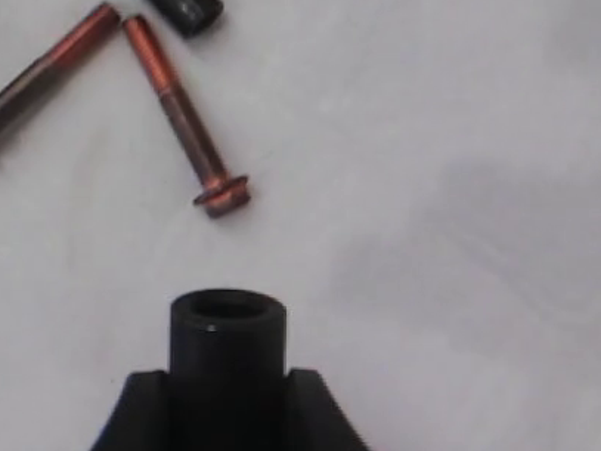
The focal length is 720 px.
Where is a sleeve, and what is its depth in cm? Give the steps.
Position in the image: (228, 416)
Edges: (169, 415), (284, 415)
Size in the image = 284 - 169 = 115 px
True size ~ 1.7 cm
Distance = focal length * true size / size in the image = 720 * 1.7 / 115 = 10.6 cm
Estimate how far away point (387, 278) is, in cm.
24.7
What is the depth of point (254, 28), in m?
0.244
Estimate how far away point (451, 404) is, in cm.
24.9
